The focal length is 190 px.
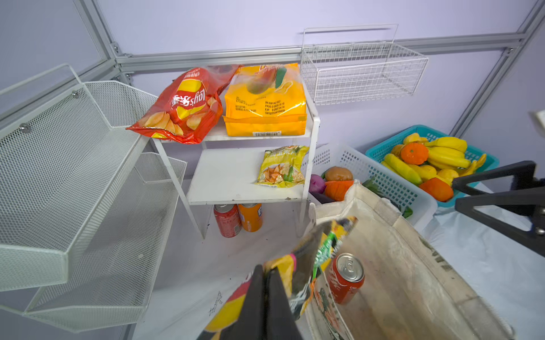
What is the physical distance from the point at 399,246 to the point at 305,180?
19.4 centimetres

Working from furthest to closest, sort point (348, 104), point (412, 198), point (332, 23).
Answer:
point (348, 104)
point (412, 198)
point (332, 23)

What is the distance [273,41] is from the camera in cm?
51.3

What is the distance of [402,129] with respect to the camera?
770 millimetres

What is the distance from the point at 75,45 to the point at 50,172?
0.281 m

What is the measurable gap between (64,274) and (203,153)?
408mm

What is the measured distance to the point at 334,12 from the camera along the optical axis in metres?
0.488

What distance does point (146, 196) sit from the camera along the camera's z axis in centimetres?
50.1

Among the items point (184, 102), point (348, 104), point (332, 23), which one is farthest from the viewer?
point (348, 104)

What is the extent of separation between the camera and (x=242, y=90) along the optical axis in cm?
30.9

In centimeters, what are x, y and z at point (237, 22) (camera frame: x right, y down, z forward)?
(-7.4, -33.9, 47.6)

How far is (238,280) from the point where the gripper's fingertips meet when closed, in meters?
0.448

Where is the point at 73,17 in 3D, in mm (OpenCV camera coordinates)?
(-404, -292, 397)

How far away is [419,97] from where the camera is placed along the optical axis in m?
0.690

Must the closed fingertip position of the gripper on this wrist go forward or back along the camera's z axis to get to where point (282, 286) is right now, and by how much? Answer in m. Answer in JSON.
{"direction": "back", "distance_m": 0.017}

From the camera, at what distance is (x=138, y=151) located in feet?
1.026

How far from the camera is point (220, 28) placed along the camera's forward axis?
1.576ft

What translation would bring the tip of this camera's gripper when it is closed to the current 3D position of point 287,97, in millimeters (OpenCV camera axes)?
(31, -151, 201)

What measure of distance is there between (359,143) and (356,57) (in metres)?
0.338

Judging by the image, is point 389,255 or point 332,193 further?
point 332,193

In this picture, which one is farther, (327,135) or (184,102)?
(327,135)

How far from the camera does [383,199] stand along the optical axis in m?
0.334

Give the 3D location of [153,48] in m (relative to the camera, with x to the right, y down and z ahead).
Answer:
(-0.292, -0.287, 0.490)

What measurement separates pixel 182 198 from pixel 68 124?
225 mm

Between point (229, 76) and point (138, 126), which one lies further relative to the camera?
point (229, 76)

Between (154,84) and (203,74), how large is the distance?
0.280 meters

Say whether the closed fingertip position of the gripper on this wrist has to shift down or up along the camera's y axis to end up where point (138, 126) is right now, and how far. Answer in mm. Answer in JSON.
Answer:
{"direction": "up", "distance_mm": 109}
